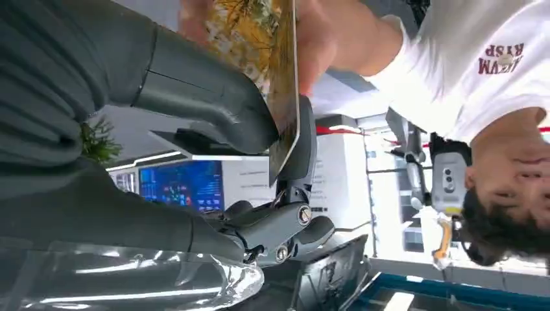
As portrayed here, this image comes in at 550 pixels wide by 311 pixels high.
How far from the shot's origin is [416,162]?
182.1 centimetres

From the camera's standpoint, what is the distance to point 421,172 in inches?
71.09

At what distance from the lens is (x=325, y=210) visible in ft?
16.24
